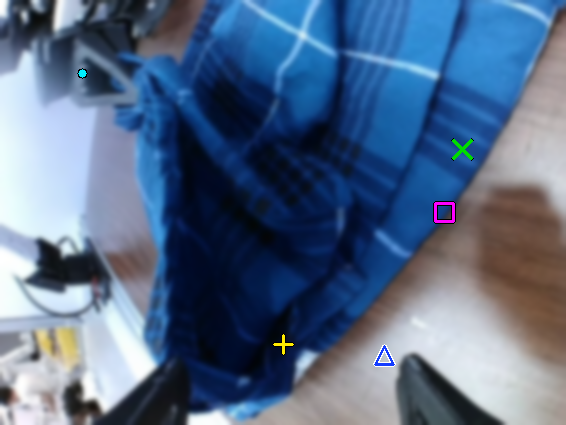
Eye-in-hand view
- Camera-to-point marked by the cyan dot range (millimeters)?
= 208
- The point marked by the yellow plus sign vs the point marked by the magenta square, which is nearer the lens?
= point marked by the magenta square
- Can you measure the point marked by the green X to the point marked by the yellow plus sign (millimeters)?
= 124
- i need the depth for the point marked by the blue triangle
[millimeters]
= 153
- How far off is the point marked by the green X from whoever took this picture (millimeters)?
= 119
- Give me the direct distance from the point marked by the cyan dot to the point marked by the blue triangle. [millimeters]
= 291
